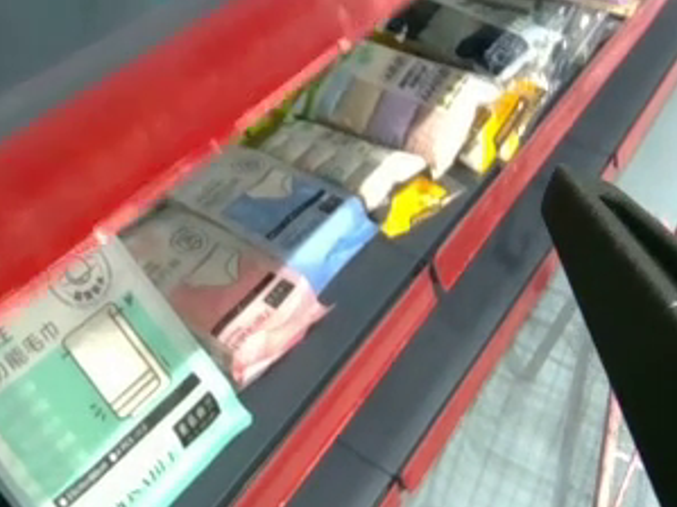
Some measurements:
Camera-to-pixel (343, 114) range? Give it in centimeters. Answer in JSON.
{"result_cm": 84.7}
Pixel (433, 494) — depth? Give it in centimeters. Answer in JSON.
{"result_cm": 114.3}
Is pixel (657, 127) nearer than 400 centimetres to the camera or not? Answer in JSON.
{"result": true}
Can you tell how far pixel (46, 268) is from the camera? Give it in centimeters. Answer in JSON.
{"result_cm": 18.9}
how far away is pixel (75, 318) from pixel (657, 127)
Give it in centimeters. Answer in JSON.
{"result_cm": 174.2}
I need to know if pixel (250, 487) is closer than 110 centimetres to the camera. Answer in JSON.
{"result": true}
I need the actual distance from pixel (343, 114) to pixel (46, 268), not the on-screen one. Give it in centimeters. Answer in JSON.
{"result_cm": 68.2}
Quick one: depth of pixel (521, 82)? Give it in centimeters. Answer in JSON.
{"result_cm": 86.8}
